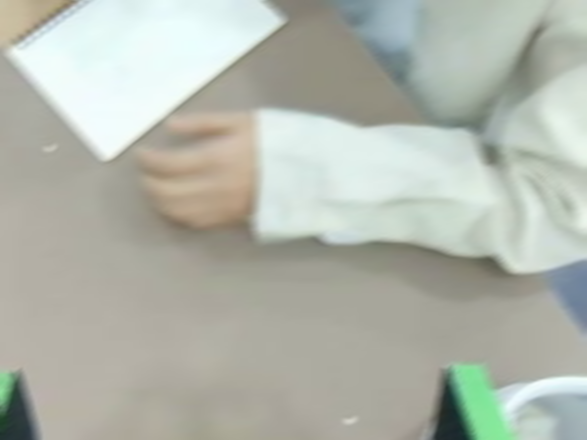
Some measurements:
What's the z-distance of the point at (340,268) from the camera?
From where the picture was taken, the point at (340,268) is about 57cm away.
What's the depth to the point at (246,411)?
The point at (246,411) lies at roughly 53cm from the camera.
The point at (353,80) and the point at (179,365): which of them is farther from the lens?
From the camera's viewpoint, the farther of the point at (353,80) and the point at (179,365) is the point at (353,80).
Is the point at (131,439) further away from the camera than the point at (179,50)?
No
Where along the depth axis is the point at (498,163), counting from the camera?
Along the camera's viewing axis, the point at (498,163) is 56cm out.
